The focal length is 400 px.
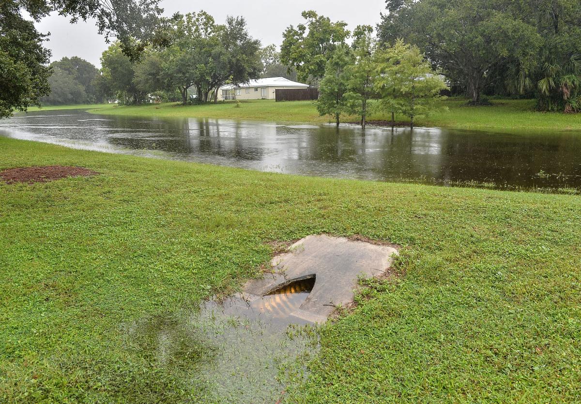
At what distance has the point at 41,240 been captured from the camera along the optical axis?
5.31 m

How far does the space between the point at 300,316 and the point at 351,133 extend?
1967 centimetres

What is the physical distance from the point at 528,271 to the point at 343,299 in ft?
6.43

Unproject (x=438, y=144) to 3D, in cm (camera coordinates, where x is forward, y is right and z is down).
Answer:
(1762, 662, -257)

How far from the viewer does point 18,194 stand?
23.9 ft

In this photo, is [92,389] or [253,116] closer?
[92,389]

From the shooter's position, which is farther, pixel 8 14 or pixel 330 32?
pixel 330 32

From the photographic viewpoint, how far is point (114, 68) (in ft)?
196

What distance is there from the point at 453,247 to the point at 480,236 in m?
0.50

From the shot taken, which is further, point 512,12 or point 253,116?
point 253,116

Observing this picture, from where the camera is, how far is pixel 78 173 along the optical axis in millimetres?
8867

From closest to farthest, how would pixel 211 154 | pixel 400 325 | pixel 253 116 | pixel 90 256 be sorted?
pixel 400 325 → pixel 90 256 → pixel 211 154 → pixel 253 116

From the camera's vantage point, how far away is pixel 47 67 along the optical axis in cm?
1414

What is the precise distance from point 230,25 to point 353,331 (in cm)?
5340

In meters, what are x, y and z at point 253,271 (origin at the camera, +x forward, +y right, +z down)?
(4.56, -0.43, 0.80)

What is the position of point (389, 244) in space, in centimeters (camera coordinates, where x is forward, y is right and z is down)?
(505, 126, 54)

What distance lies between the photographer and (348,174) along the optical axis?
11.1 metres

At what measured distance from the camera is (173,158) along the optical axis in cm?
1386

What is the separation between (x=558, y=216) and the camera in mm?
5543

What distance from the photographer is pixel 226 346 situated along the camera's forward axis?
3.33 m

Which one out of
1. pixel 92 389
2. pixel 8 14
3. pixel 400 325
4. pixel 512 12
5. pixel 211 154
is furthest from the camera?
pixel 512 12

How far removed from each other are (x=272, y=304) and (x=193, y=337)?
2.88 feet

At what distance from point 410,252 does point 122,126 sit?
28666 millimetres
